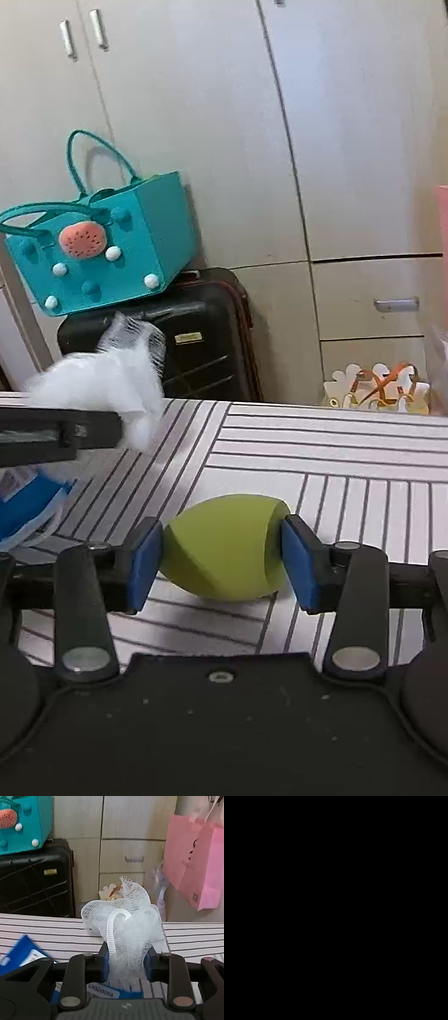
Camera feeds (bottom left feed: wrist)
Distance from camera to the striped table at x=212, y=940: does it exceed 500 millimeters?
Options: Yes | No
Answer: No
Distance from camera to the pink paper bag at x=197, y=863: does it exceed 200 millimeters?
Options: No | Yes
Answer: Yes
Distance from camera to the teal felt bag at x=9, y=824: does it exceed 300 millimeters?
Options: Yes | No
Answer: Yes
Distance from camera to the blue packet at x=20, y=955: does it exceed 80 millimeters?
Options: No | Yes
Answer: Yes
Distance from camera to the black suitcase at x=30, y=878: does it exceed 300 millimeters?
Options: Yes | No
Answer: Yes
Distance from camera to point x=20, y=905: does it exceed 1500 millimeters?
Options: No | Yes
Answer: No
